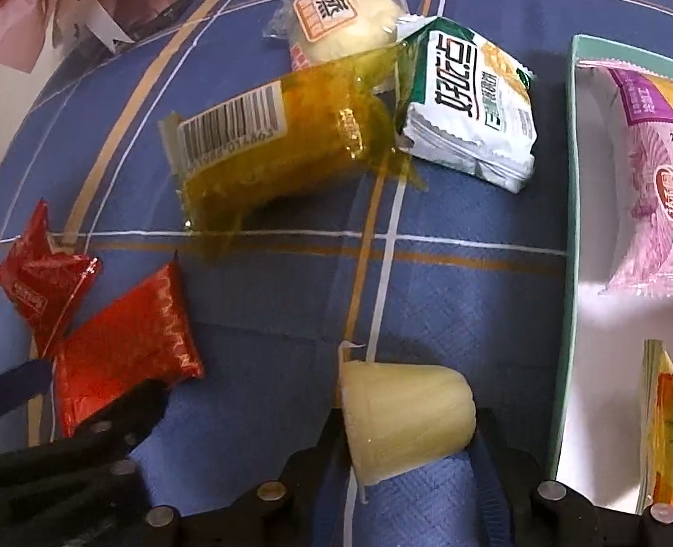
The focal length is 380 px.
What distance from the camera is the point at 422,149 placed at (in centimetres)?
11.8

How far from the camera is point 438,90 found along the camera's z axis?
0.11 metres

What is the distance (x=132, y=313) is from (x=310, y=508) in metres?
0.12

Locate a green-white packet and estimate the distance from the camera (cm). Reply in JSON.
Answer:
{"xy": [475, 111], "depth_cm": 11.1}

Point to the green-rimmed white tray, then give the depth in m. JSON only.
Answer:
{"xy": [577, 231], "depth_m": 0.097}

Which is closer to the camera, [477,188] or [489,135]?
[489,135]

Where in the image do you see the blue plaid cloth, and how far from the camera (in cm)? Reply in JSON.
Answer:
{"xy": [462, 267], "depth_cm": 13.0}

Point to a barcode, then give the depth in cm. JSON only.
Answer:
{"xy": [234, 126], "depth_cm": 12.7}

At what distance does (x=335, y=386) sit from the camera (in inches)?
5.10

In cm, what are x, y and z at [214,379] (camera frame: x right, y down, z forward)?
(-5.1, 4.2, 14.6)

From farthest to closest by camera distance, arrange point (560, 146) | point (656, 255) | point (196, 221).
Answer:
point (196, 221)
point (560, 146)
point (656, 255)

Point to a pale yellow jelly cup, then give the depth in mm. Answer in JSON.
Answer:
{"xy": [406, 422], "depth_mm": 93}

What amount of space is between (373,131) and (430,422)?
96 mm

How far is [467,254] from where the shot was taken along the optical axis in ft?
0.43

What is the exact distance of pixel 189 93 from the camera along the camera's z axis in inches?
8.97

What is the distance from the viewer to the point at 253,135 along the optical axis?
12.5 cm

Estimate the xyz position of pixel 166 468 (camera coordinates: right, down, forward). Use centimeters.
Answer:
(-7.9, 8.1, 14.1)

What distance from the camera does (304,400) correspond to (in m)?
0.13

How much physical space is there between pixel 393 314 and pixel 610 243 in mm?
85

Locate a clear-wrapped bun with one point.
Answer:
(337,25)

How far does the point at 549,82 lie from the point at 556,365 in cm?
13.4

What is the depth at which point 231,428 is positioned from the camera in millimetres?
137

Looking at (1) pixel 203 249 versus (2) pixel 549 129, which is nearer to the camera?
(2) pixel 549 129
